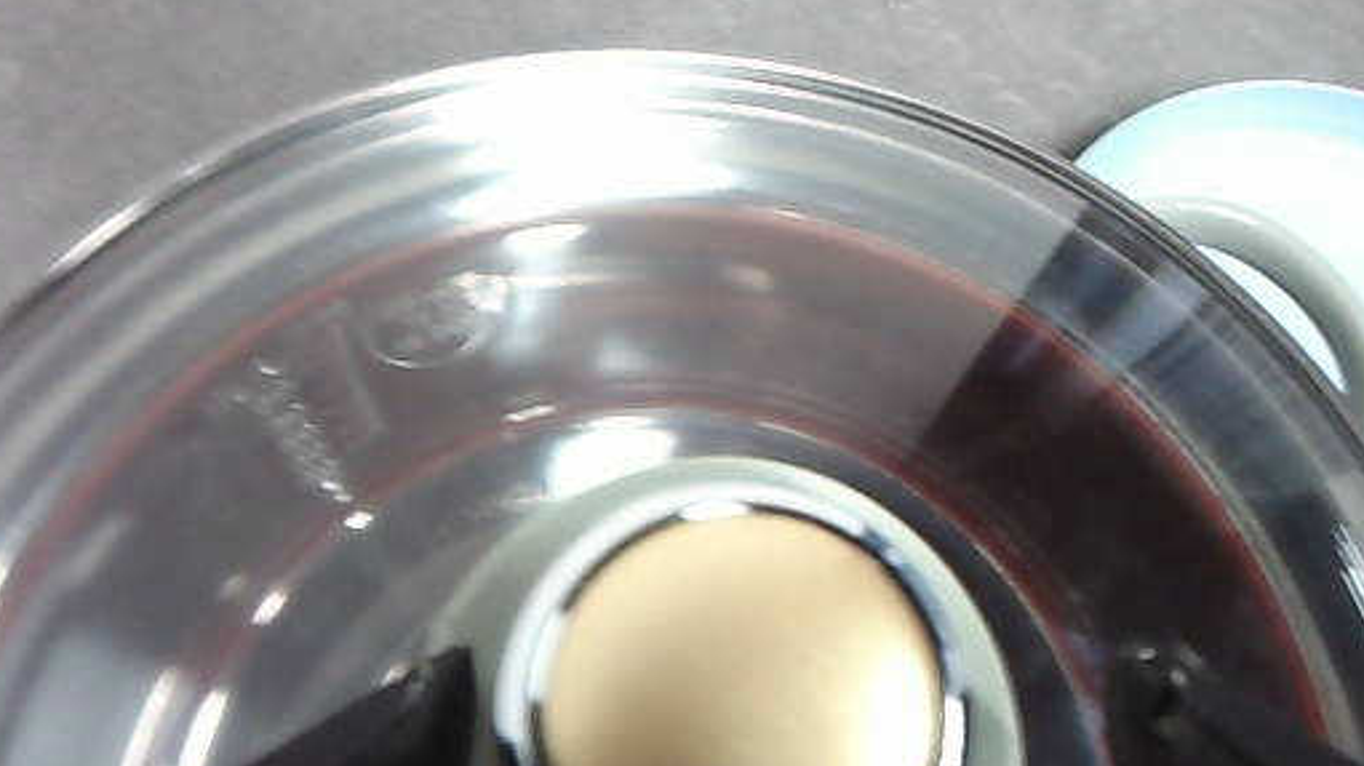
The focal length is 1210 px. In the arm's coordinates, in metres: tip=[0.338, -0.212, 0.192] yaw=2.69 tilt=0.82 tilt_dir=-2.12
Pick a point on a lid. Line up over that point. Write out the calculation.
Lid: pixel (439, 366)
Spot straight below the gripper: (793, 682)
Offset right in the picture ≈ -0.056 m
Offset up in the picture ≈ 0.070 m
Picture right, in the arm's axes = (cos(yaw), sin(yaw)) = (cos(2.69), sin(2.69)) = (-0.900, 0.436)
Picture up, in the arm's axes = (-sin(yaw), cos(yaw)) = (-0.436, -0.900)
Move = offset right × picture right + offset up × picture up = -0.056 × (-0.900, 0.436) + 0.070 × (-0.436, -0.900) = (0.020, -0.087) m
New position = tip + move = (0.338, -0.212) + (0.020, -0.087) = (0.358, -0.299) m
Length of the move = √(0.020² + (-0.087)²) = 0.089 m
Lined up before the move (within 0.02 m)? 0.089 ≥ 0.02, so no
